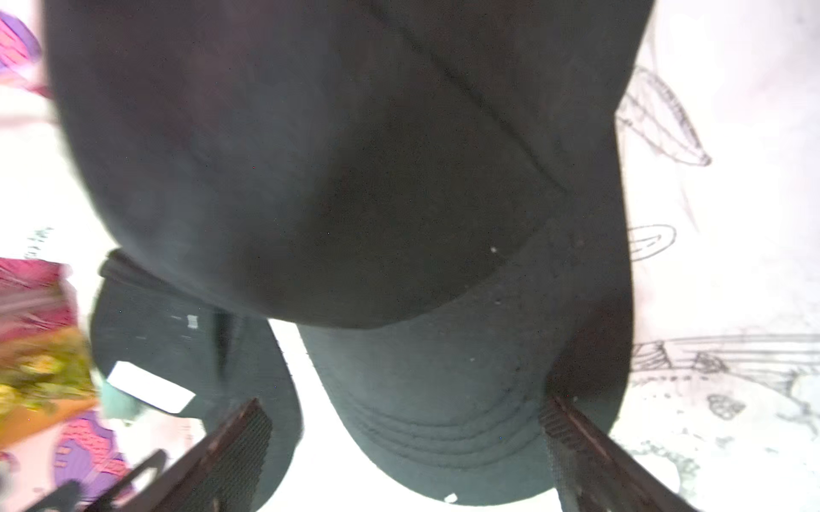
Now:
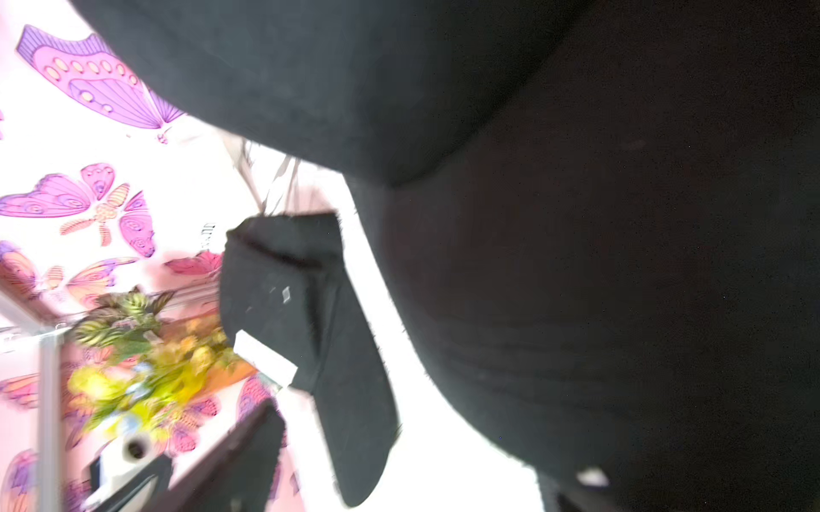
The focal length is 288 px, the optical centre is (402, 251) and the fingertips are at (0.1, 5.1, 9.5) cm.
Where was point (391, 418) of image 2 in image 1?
[297, 422]
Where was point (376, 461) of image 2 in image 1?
[284, 459]
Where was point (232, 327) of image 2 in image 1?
[110, 358]
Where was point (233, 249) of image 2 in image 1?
[118, 272]
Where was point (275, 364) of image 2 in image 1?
[166, 393]
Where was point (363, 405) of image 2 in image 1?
[270, 416]
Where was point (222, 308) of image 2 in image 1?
[98, 338]
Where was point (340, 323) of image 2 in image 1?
[248, 345]
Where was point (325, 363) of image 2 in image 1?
[228, 385]
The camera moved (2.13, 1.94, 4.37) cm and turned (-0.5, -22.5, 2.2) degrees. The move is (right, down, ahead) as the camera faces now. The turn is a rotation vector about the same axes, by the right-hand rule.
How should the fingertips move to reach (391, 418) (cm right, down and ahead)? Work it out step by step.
Same point in image 1: (297, 422)
Lens distortion: small
Corrected for the turn = (297, 422) rotated by (0.5, 22.5, -2.2) degrees = (421, 411)
Disparity in x = 421 − 391 = 30 px
Pixels from centre = 421 − 402 = 19 px
Depth = (focal length × move right − pixels from centre × move ahead) / disparity = (288 × 2.13 − 19 × 4.37) / 30 = (613.44 − 83.03) / 30 = 530.41 / 30 = 17.7 cm
Right of the camera ≈ -0.7 cm
Down from the camera ≈ 9.6 cm
From the fingertips = (right, down, depth) − fingertips = (-0.7, 9.6, 17.7) − (0.1, 5.1, 9.5) = (-0.8, 4.5, 8.2) cm
Would the fingertips close on that exact spot? no
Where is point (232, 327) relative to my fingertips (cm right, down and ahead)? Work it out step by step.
Same point in image 1: (110, 358)
Lens distortion: small
Corrected for the turn = (110, 358) rotated by (0.5, 22.5, -2.2) degrees = (284, 337)
Disparity in x = 284 − 232 = 52 px
Pixels from centre = 284 − 402 = -118 px
Depth = (focal length × move right − pixels from centre × move ahead) / disparity = (288 × 2.13 − (-118) × 4.37) / 52 = (613.44 − (-515.66)) / 52 = 1129.1 / 52 = 21.7 cm
Right of the camera ≈ -12.8 cm
Down from the camera ≈ 5.4 cm
From the fingertips = (right, down, depth) − fingertips = (-12.8, 5.4, 21.7) − (0.1, 5.1, 9.5) = (-12.9, 0.3, 12.2) cm
Would the fingertips close on that exact spot? no
